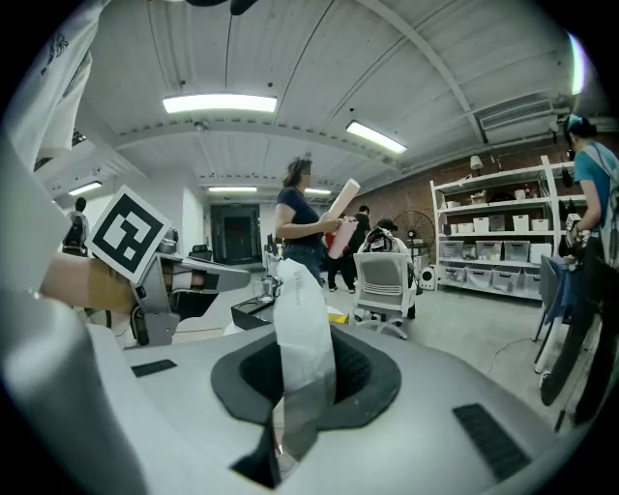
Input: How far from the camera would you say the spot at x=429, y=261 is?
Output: 266.6 centimetres.
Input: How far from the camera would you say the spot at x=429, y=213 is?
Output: 261.7 centimetres.
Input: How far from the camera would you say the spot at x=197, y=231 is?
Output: 332.0 centimetres.
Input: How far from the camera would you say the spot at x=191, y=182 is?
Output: 269.8 centimetres.
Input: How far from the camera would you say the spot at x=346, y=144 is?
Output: 237.8 centimetres.
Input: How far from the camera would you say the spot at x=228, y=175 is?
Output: 325.8 centimetres.
